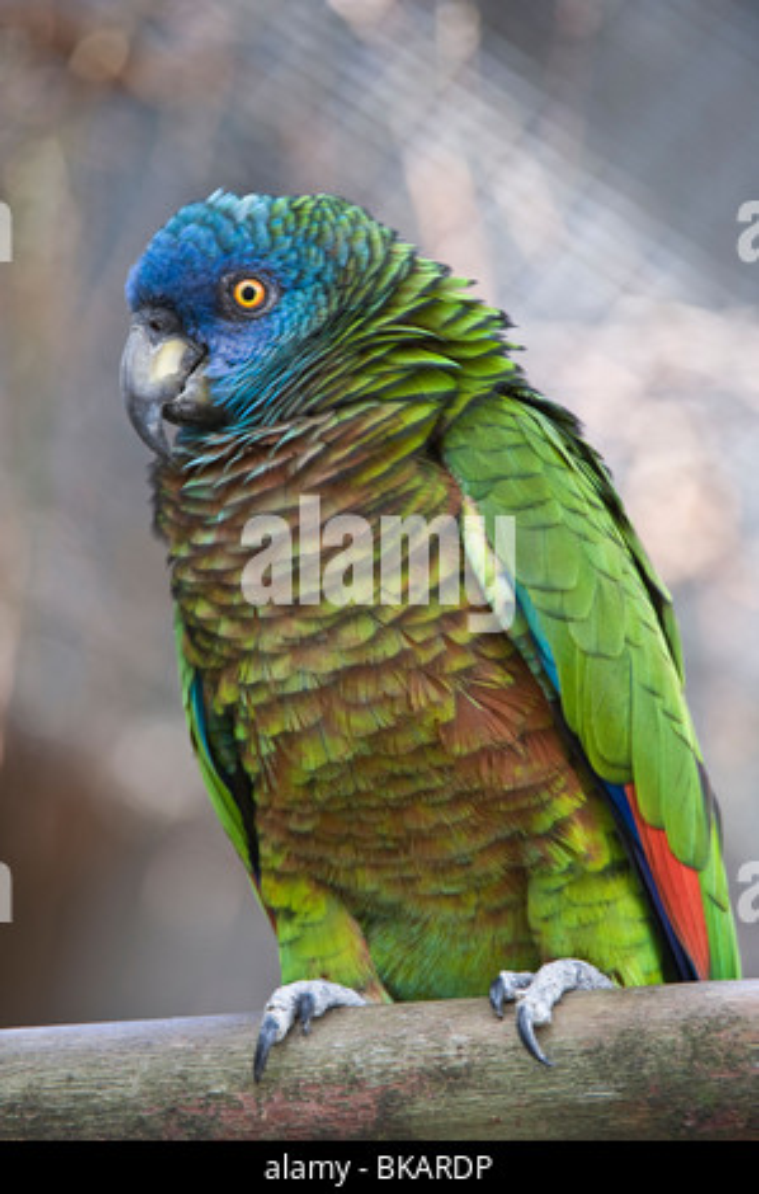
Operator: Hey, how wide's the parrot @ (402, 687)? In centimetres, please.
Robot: around 14.2 cm
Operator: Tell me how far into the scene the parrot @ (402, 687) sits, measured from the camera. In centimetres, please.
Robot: around 54.3 cm
